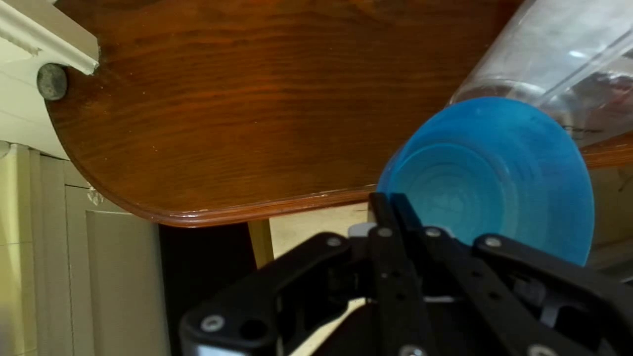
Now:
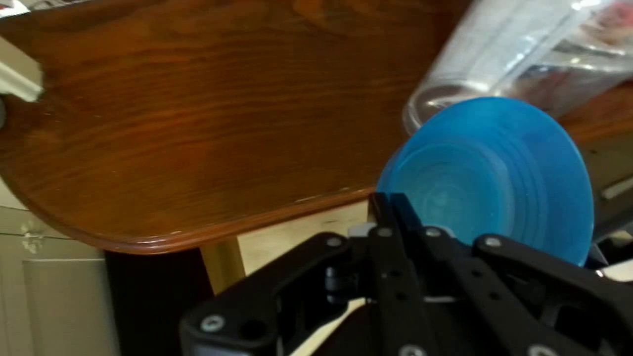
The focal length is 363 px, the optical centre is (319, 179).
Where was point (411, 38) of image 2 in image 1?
[465, 30]
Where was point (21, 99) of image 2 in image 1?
[80, 71]
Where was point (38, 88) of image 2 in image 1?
[95, 62]
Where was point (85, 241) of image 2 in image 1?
[126, 208]
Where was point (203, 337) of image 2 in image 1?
on the gripper
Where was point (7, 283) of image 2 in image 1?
[73, 229]
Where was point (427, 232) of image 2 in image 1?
on the gripper
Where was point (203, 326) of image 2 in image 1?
on the gripper
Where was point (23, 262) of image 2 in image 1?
[87, 212]
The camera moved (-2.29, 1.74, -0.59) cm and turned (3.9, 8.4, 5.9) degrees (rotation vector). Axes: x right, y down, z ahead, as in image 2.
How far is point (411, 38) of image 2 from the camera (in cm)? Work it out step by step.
In image 1: (465, 30)
Lens distortion: small
Corrected for the turn = (465, 30) rotated by (-3.9, -8.4, -5.9) degrees = (390, 53)
Shift in x = 390 - 411 = -21 px
Pixels from centre = 390 - 319 = 71 px
Depth = (focal length · move right - pixels from centre · move ahead) / shift = (363 · (-2.29) - 71 · (-0.59)) / (-21) = (-831.27 - (-41.89)) / (-21) = -789.38 / (-21) = 37.6 cm
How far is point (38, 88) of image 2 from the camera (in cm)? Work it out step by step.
In image 1: (95, 62)
Lens distortion: small
Corrected for the turn = (95, 62) rotated by (-3.9, -8.4, -5.9) degrees = (8, 106)
Shift in x = 8 - 38 = -30 px
Pixels from centre = 8 - 319 = -311 px
Depth = (focal length · move right - pixels from centre · move ahead) / shift = (363 · (-2.29) - (-311) · (-0.59)) / (-30) = (-831.27 - 183.49) / (-30) = -1014.76 / (-30) = 33.8 cm
